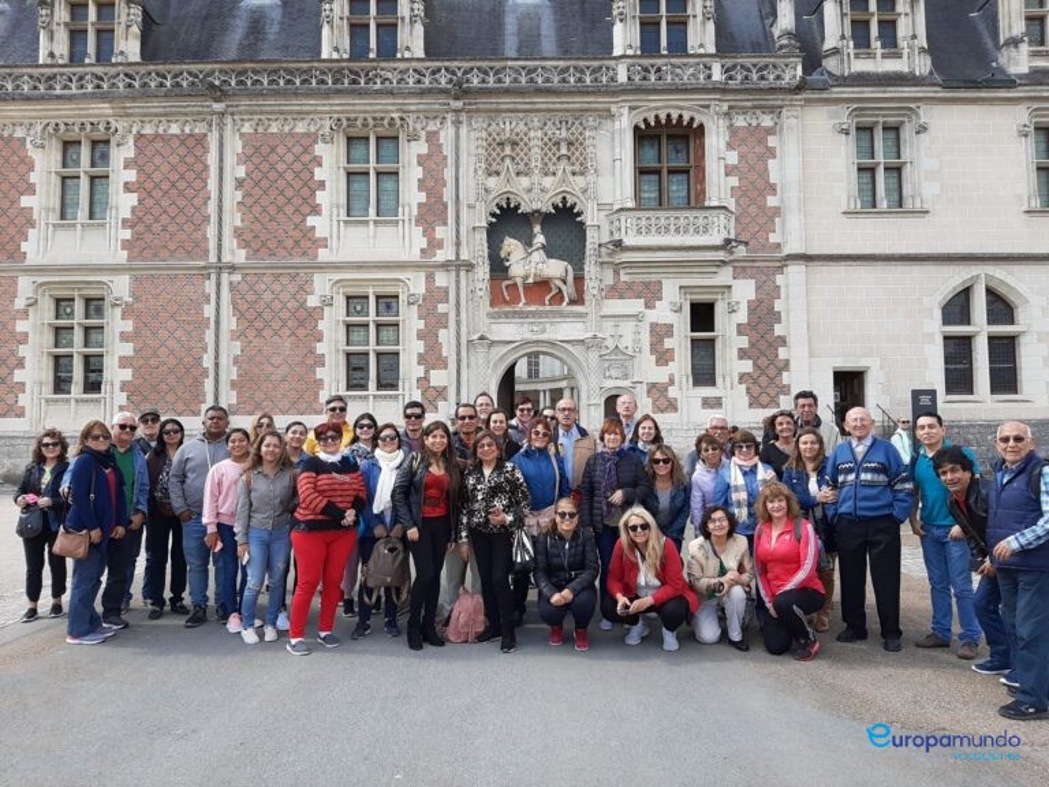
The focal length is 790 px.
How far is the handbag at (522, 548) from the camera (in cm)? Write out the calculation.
Edges: (522, 527), (525, 572)
Actual span parallel to the image plane: about 32.3 cm
Span in the image = sqrt((525 - 522)^2 + (572 - 527)^2) = 45 px
Distance = focal length * actual span / span in the image = 790 * 32.3 / 45 = 567.0 cm
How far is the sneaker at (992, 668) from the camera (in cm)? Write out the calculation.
Edges: (971, 667), (1009, 668)
Actual span parallel to the image plane: about 24.0 cm
Span in the image = sqrt((1009 - 971)^2 + (668 - 667)^2) = 38 px
Distance = focal length * actual span / span in the image = 790 * 24.0 / 38 = 498.9 cm
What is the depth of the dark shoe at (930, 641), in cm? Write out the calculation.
Edges: (916, 641), (950, 641)
Actual span parallel to the image plane: about 25.2 cm
Span in the image = 950 - 916 = 34 px
Distance = focal length * actual span / span in the image = 790 * 25.2 / 34 = 585.5 cm
